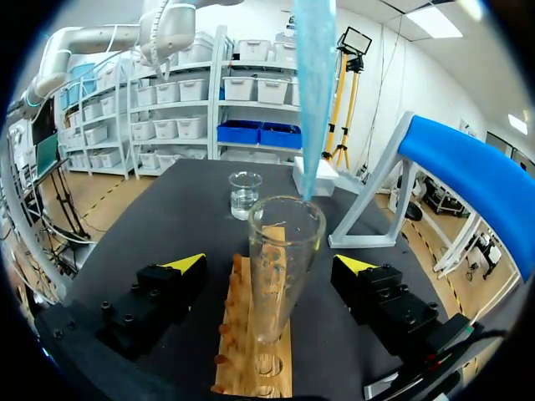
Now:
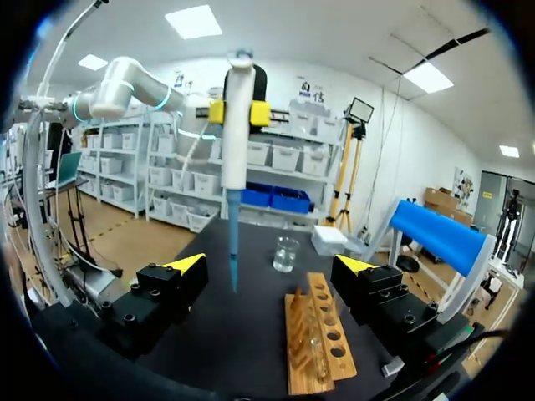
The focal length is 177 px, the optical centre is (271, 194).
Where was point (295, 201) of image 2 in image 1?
[287, 136]
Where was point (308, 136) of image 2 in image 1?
[296, 66]
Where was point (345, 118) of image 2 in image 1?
[339, 47]
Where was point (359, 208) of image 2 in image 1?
[358, 145]
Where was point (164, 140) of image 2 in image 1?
[142, 94]
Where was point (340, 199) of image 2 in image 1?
[336, 133]
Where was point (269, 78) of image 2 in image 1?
[251, 14]
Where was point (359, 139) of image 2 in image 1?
[356, 71]
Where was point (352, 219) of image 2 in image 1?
[350, 156]
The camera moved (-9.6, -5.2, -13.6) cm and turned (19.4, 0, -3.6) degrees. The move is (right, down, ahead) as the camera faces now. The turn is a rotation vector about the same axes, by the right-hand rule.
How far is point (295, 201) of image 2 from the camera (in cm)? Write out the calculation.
Match in image 1: (287, 136)
Lens distortion: small
Corrected for the turn = (287, 136) rotated by (-19.4, 0, 3.6) degrees = (288, 199)
Disparity in x = 288 − 295 = -7 px, too small to triangulate
Estimated depth ≈ 183.4 cm
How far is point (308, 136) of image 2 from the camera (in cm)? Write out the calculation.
Match in image 1: (296, 66)
Lens distortion: too large to triangulate
Estimated depth ≈ 175.0 cm
